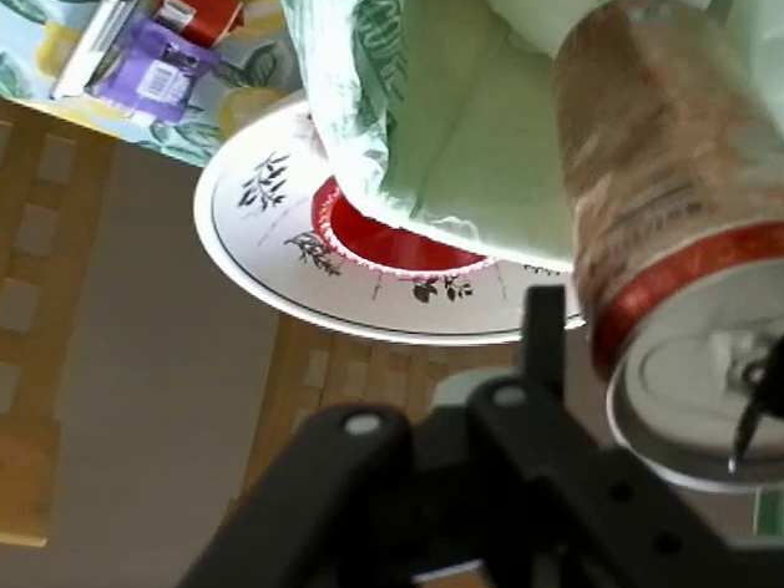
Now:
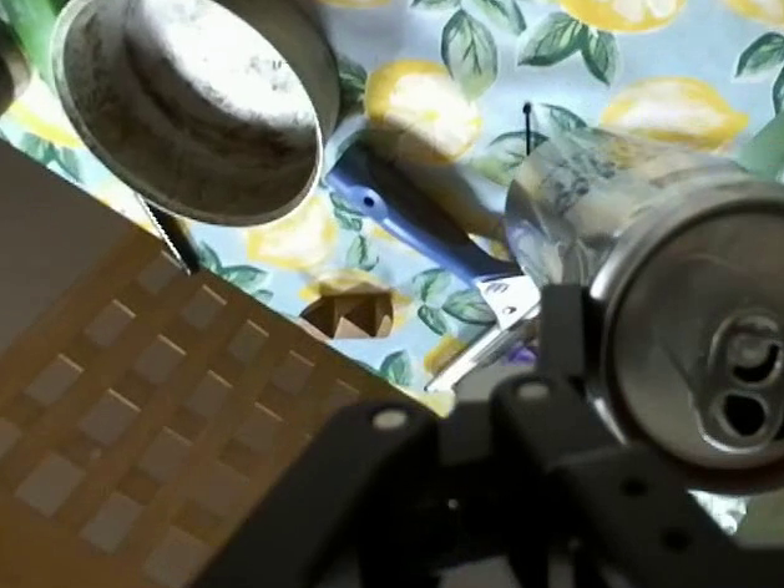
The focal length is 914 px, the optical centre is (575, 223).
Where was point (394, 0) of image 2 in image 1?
out of view
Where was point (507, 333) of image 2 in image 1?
[124, 5]
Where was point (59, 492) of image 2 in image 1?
out of view
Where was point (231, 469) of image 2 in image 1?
out of view
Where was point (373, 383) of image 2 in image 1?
[28, 110]
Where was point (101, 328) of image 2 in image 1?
out of view
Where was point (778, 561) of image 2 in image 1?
on the gripper
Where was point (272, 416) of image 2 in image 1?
out of view
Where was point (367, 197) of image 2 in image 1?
out of view
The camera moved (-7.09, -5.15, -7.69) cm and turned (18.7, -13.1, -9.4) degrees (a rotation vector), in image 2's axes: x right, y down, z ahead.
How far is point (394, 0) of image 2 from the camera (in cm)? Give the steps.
Same point in image 1: out of view, so can't triangulate
Estimated depth ≈ 51.5 cm
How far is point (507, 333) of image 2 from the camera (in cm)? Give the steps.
Same point in image 1: (124, 5)
Lens distortion: small
Without the rotation = (124, 5) rotated by (-18.7, 13.1, 9.4) degrees = (385, 265)
Shift in x = 385 - 507 = -122 px
Pixels from centre = 385 - 575 = -190 px
Depth = (focal length · move right - pixels from centre · move ahead) / shift = (914 · (-7.09) - (-190) · (-7.69)) / (-122) = (-6480.26 - 1461.1) / (-122) = -7941.36 / (-122) = 65.1 cm
